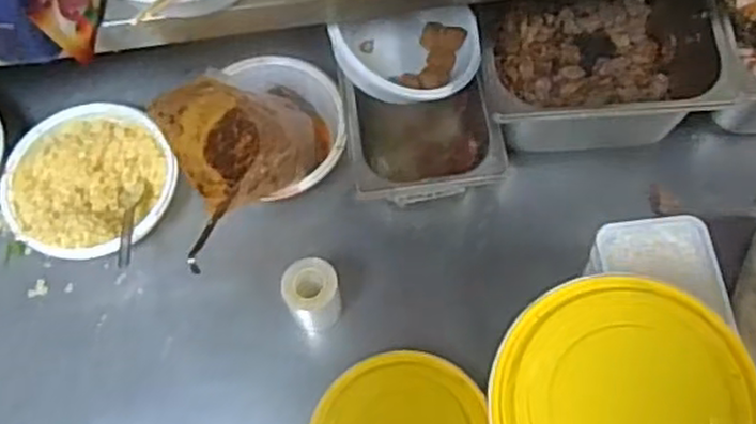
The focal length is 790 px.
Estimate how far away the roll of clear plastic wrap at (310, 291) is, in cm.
79.8
